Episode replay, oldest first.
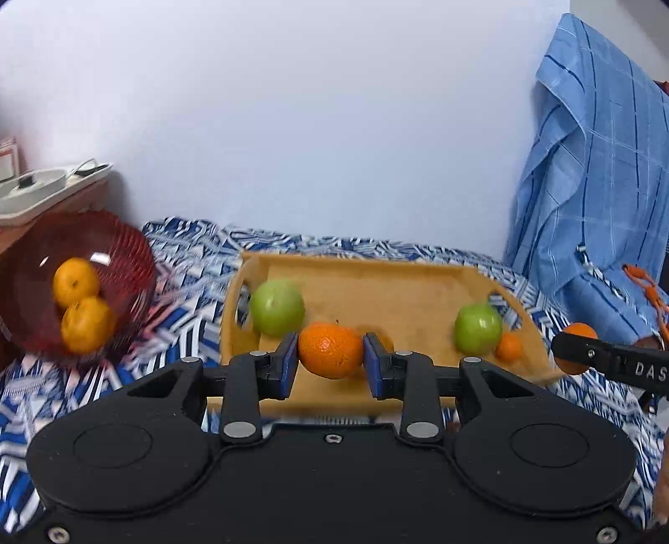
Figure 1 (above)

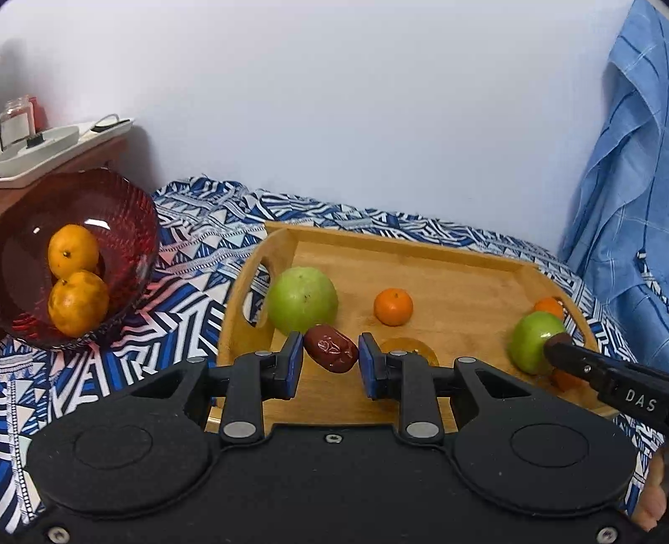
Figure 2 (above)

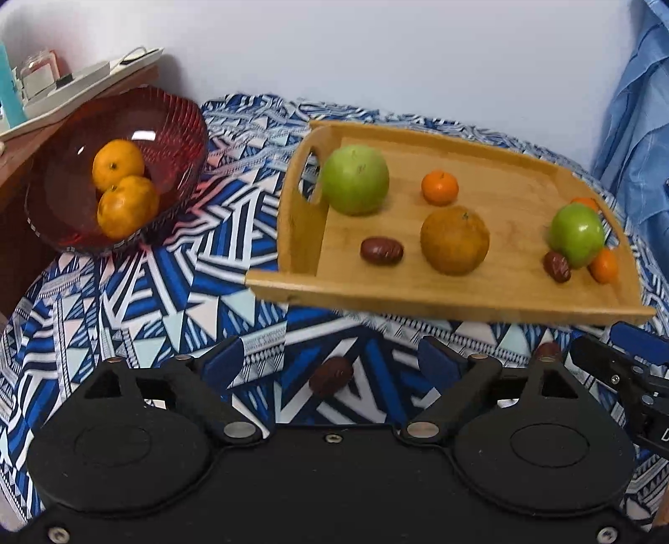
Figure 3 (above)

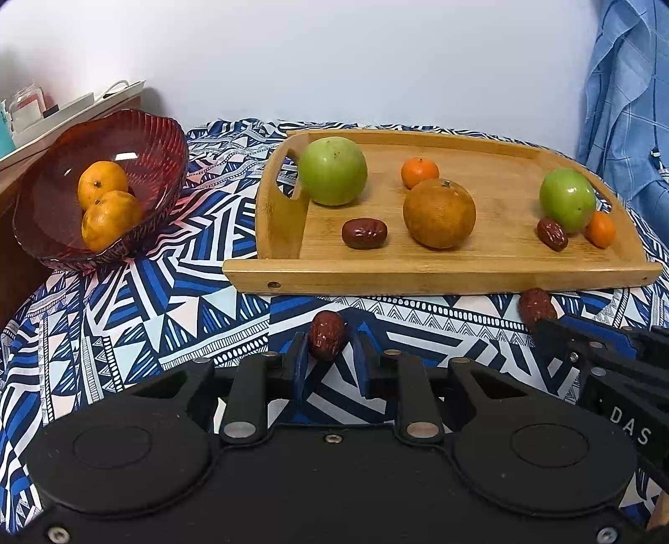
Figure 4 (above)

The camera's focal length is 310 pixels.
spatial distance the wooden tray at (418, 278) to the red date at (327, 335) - 2.6 in
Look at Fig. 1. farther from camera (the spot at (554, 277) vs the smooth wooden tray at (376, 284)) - The spot at (554, 277)
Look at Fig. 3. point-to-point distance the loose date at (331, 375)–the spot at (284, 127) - 14.6 in
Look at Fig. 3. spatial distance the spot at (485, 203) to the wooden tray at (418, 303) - 6.6 in
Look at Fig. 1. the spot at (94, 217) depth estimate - 12.8 in
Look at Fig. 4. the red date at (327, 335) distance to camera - 6.3 in
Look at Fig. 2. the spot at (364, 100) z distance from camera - 18.6 in
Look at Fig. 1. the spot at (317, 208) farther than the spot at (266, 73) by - 5.6 in
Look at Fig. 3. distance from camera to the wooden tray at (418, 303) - 7.6 in
